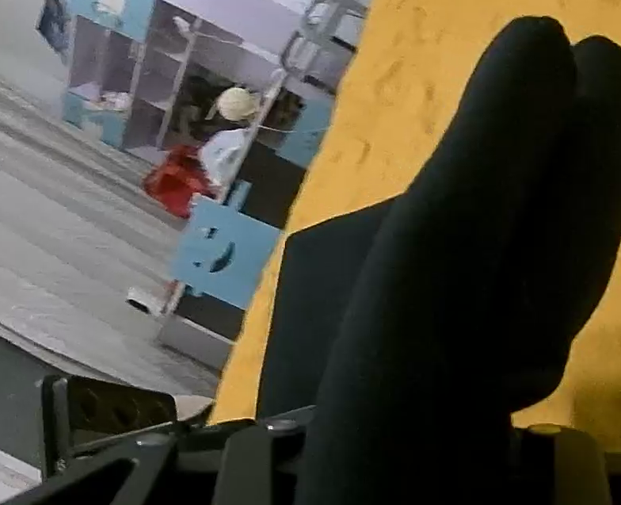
Input: Check whether point (234, 157) lies at a greater depth than point (192, 131).
Output: no
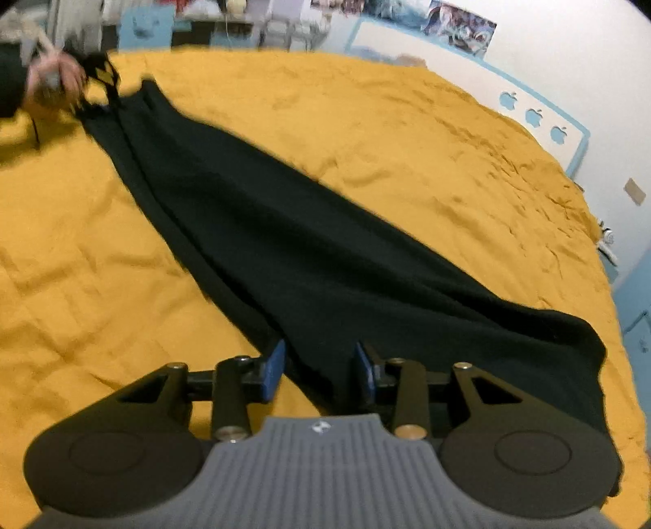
Input: Check whether point (418, 97) lies at a greater depth than point (79, 316).
Output: yes
